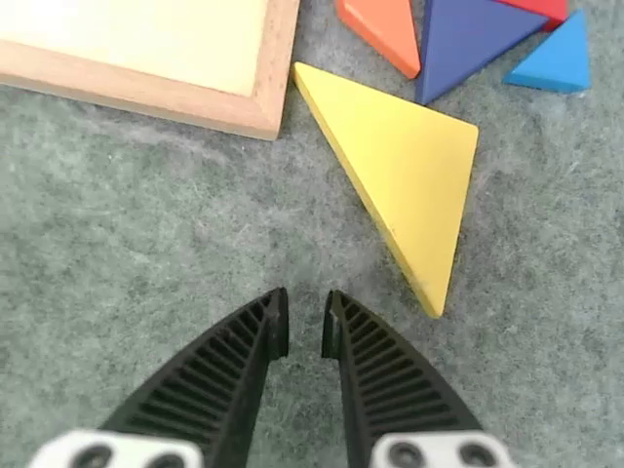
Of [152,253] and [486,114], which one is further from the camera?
[486,114]

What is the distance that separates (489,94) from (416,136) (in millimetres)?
39

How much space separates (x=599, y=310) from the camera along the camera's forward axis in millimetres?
163

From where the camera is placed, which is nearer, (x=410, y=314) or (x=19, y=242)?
(x=19, y=242)

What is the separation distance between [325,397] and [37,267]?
0.309ft

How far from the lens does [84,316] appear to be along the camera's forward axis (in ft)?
0.424

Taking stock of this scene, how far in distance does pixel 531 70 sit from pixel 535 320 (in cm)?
9.0

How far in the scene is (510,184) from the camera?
0.162 metres

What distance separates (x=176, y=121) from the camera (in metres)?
0.140

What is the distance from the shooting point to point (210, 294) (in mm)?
136

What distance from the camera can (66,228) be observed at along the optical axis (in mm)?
131

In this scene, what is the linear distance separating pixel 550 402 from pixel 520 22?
0.451 ft

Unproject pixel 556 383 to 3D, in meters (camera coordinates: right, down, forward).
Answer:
(0.088, 0.055, 0.157)

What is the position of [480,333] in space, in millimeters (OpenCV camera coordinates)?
(60, 36, 153)

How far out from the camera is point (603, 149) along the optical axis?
0.172 metres

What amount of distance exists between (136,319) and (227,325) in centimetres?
4.2

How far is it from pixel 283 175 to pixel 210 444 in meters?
0.088

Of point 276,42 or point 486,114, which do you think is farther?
point 486,114

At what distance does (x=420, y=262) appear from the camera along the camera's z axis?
0.143 metres

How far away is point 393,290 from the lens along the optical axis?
14.9cm

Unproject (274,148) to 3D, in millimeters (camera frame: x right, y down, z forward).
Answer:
(-11, -27, 146)
